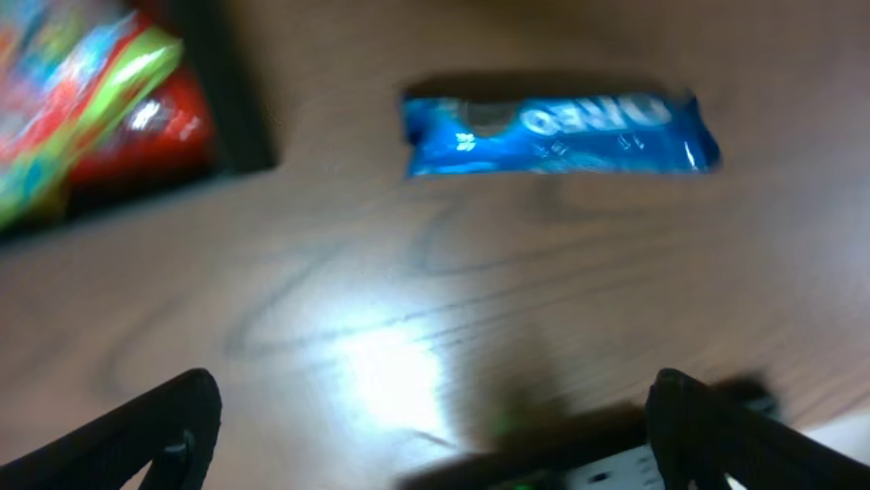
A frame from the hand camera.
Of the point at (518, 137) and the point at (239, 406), the point at (239, 406) is lower.
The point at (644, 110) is 37 mm above the work surface.
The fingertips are 204 mm off the work surface.
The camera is 289 mm above the work surface.
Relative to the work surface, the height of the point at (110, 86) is 44 mm.
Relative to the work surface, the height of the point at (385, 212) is 0 mm.
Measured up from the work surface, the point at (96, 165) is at 28 mm.
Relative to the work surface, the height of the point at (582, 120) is 40 mm.
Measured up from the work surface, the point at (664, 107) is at 33 mm.
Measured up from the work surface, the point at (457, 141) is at 41 mm.
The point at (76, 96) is 46 mm above the work surface.
